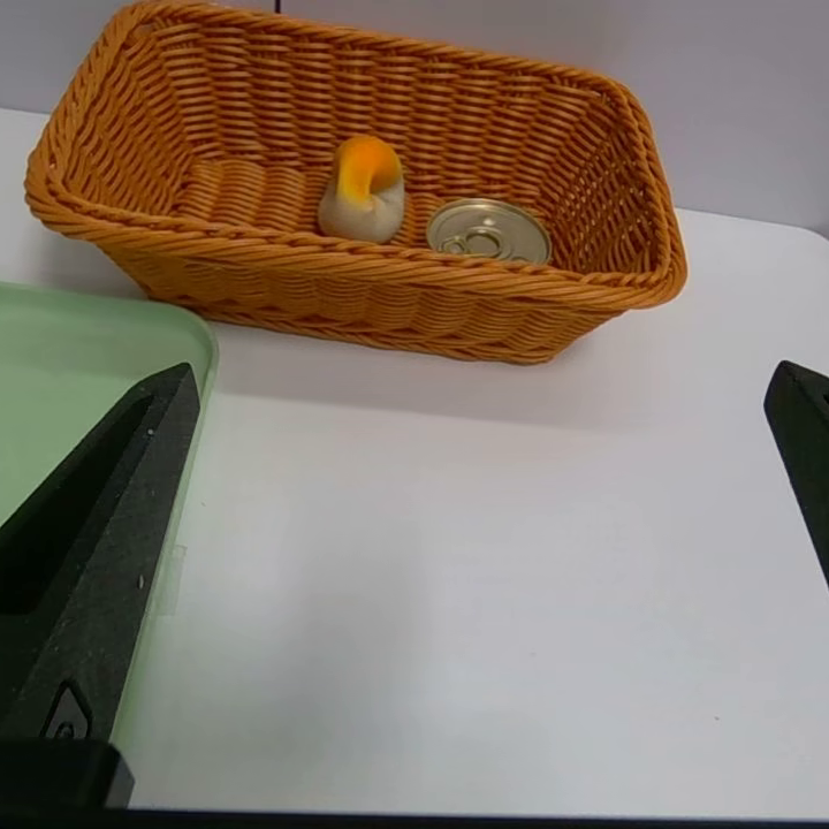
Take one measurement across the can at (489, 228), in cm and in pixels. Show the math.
Actual size ~ 6.5 cm
Edges: (430, 220), (548, 237)
Size in the image = sqrt((548 - 430)**2 + (237 - 220)**2) = 119 px
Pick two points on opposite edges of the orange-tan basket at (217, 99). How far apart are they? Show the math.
Actual size ~ 29.5 cm
Edges: (43, 131), (681, 243)
Size in the image = sqrt((681 - 43)**2 + (243 - 131)**2) = 648 px
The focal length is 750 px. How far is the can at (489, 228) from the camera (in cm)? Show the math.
Depth = focal length * actual size / size in the image = 750 * 6.5 / 119 = 41.0 cm
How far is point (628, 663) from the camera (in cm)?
31.5
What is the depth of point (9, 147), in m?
0.459
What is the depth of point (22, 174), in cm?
44.5
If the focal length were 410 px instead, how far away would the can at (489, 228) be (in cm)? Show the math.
Depth = focal length * actual size / size in the image = 410 * 6.5 / 119 = 22.4 cm
